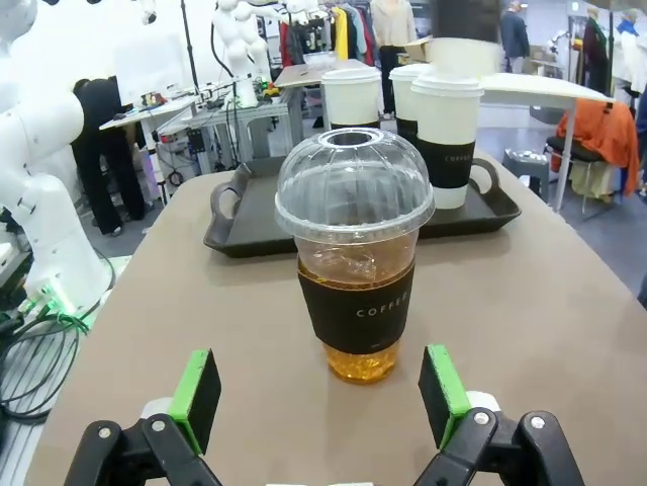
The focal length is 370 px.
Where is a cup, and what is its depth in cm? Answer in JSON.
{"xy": [354, 201], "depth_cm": 17.5}
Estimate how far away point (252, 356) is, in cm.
30.0
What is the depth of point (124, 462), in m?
0.08
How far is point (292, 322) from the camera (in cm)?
33.1
